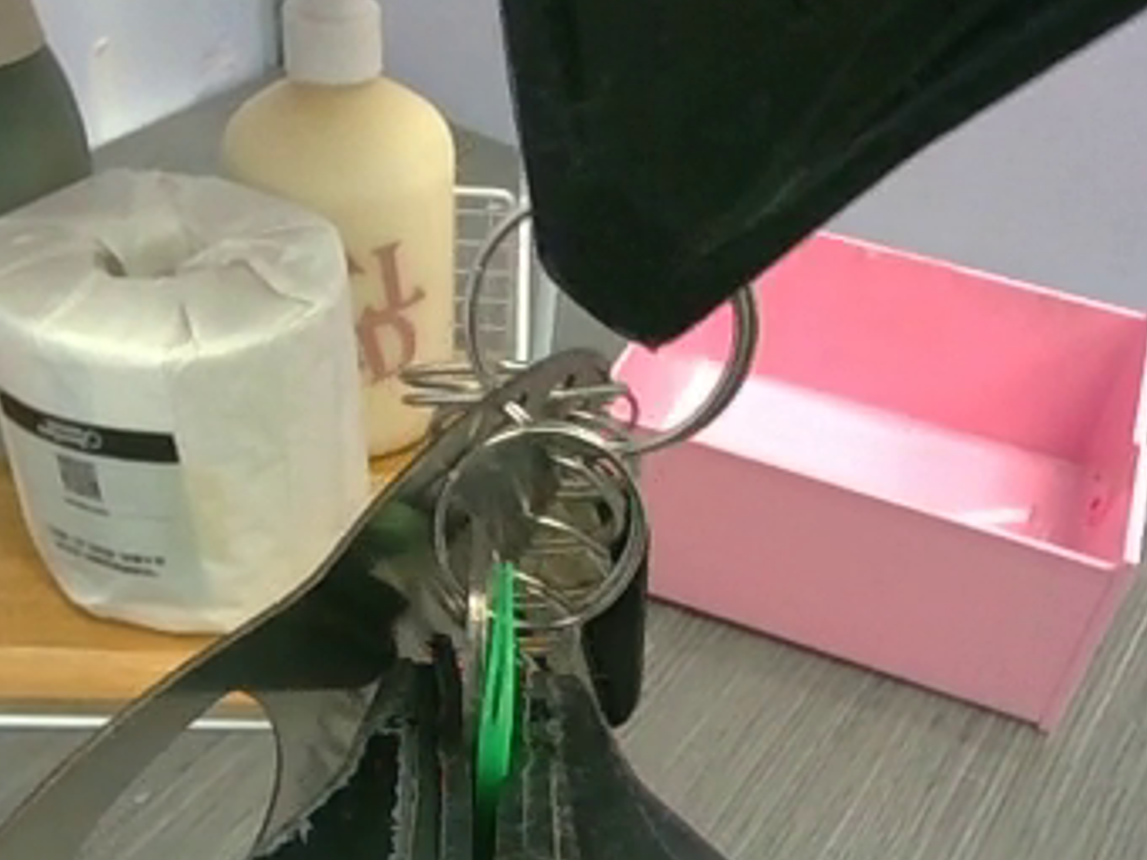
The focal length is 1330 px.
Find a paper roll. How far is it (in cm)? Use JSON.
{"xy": [163, 318], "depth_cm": 35.0}
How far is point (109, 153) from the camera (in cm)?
69.1
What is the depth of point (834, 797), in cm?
39.6
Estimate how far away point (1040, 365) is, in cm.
49.8
